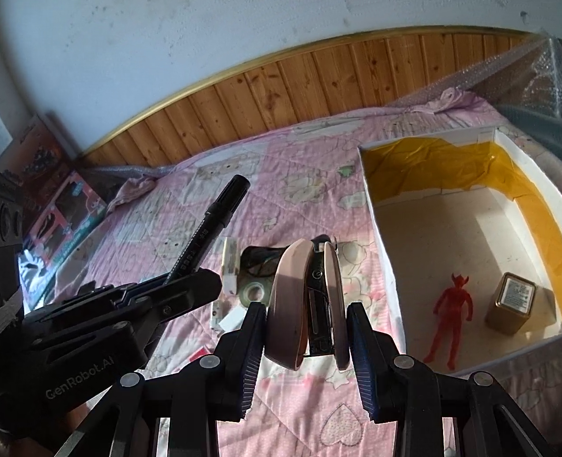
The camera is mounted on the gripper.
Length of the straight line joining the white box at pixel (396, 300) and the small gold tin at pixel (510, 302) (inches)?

5.6in

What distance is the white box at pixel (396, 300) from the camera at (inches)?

7.8in

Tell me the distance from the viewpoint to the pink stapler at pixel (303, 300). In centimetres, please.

11.1cm

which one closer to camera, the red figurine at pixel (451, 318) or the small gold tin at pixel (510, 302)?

The small gold tin

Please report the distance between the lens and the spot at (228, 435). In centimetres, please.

25.4cm

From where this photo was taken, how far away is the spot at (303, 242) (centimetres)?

12.7cm

